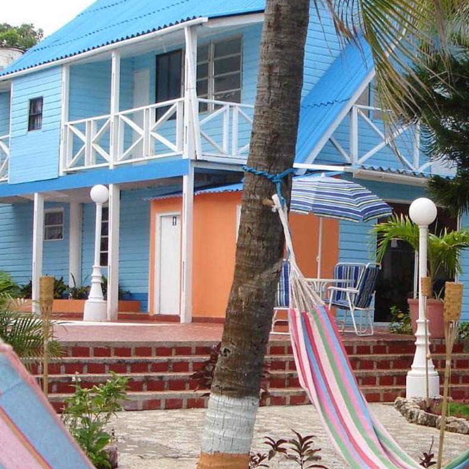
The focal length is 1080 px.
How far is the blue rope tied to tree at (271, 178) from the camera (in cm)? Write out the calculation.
Edges: (242, 166), (281, 195)
Actual size ≈ 20.0 cm
Size in pixels = √((281 − 242)² + (195 − 166)²) = 49 px
Distance from the camera = focal length × actual size / size in pixels = 1080 × 20.0 / 49 = 440.8 cm
